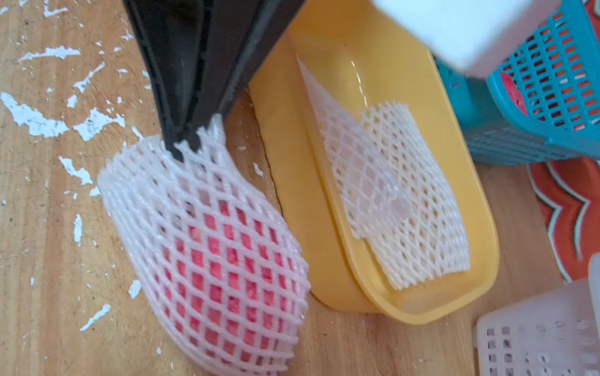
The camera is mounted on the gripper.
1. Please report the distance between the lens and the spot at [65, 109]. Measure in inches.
7.6 inches
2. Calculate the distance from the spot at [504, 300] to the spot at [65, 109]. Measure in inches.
17.9 inches
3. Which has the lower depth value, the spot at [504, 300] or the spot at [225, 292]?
The spot at [225, 292]
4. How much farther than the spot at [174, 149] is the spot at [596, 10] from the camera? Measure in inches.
16.3 inches
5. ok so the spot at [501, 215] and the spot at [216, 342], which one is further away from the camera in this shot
The spot at [501, 215]
